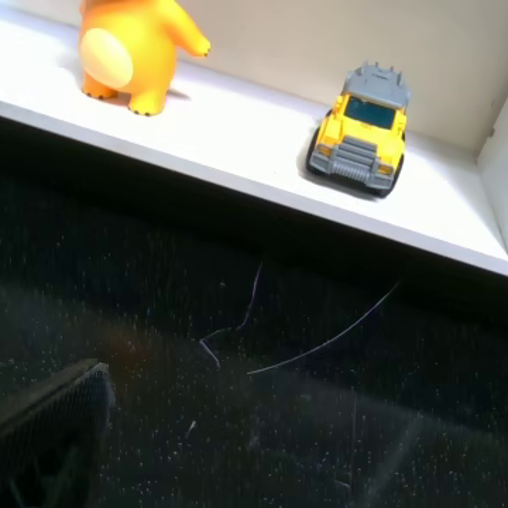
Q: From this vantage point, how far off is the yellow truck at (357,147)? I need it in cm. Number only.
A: 29.1
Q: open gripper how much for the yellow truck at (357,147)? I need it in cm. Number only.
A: 5.2
